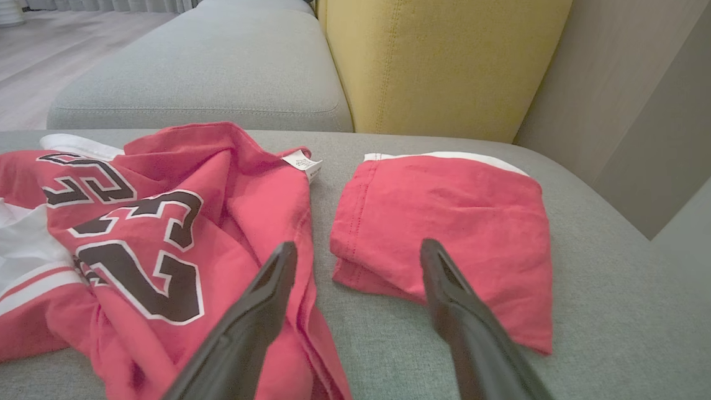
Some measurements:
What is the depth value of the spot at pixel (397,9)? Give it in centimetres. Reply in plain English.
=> The spot at pixel (397,9) sits about 47.1 centimeters away.
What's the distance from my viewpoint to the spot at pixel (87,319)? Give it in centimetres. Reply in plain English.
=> The spot at pixel (87,319) sits about 15.4 centimeters away.
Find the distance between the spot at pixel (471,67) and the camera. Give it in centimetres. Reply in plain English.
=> Roughly 51.0 centimeters from the viewpoint.
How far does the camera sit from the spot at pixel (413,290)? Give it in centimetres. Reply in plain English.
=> Its depth is about 18.6 centimeters.
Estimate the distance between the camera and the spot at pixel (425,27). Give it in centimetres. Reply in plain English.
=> The spot at pixel (425,27) sits about 47.2 centimeters away.
